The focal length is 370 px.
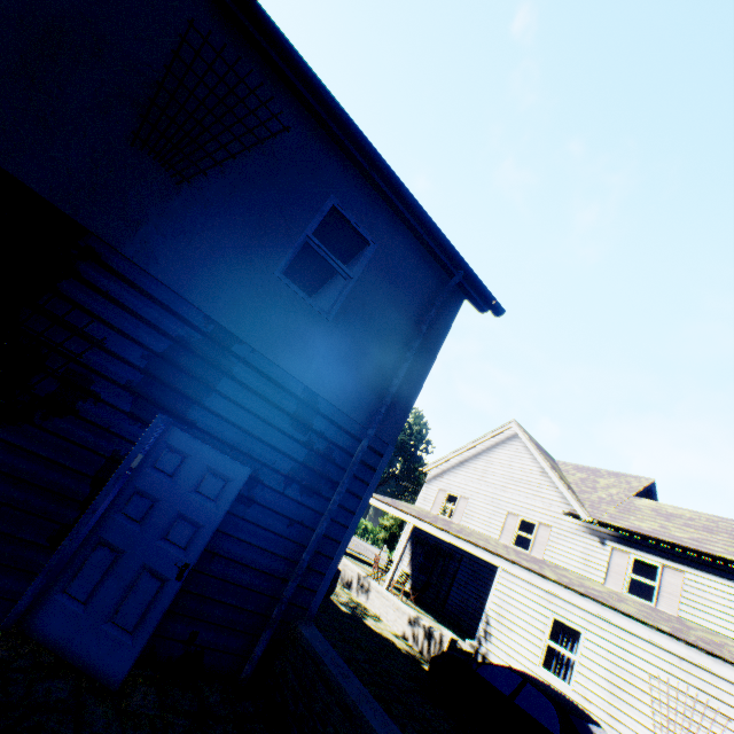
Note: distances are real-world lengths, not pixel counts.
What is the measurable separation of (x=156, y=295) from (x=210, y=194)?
4.66 feet

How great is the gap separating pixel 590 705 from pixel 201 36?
16.1 metres

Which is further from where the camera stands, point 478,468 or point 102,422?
point 478,468

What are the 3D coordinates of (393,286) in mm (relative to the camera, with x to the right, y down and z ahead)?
(447, -1342, 6090)

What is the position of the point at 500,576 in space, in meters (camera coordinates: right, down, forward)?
(4.80, 7.53, 13.20)

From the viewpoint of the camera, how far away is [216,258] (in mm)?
4496

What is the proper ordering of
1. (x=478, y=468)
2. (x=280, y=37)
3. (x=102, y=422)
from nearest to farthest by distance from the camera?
(x=102, y=422), (x=280, y=37), (x=478, y=468)

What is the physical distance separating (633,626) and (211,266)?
13530 millimetres

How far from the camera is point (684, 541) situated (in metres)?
14.1

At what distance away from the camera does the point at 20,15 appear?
11.6ft

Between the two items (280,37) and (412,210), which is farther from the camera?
(412,210)

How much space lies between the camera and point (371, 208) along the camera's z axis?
5.86 metres

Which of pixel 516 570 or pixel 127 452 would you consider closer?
pixel 127 452

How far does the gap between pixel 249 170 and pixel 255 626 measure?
586 cm

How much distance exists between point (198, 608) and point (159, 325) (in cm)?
333

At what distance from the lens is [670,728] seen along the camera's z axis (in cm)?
860

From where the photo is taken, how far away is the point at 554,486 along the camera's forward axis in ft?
61.4

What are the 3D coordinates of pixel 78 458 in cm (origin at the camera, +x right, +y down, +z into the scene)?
(-291, 92, 370)

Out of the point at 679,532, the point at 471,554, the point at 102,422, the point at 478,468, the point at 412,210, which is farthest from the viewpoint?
the point at 478,468

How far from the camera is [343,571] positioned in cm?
1647

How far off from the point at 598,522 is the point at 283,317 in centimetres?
1751

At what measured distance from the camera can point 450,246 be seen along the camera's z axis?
6.25 metres

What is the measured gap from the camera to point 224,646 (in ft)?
14.6
